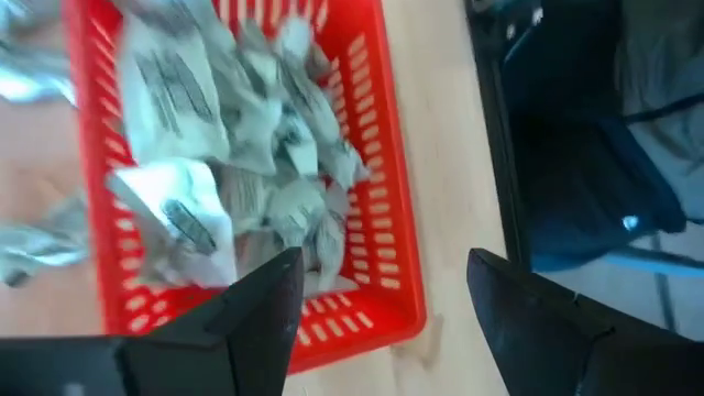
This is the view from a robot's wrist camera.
<question>Distance between end-effector fingertips and the crinkled packet seen at 167,190?</question>
<answer>75 millimetres.</answer>
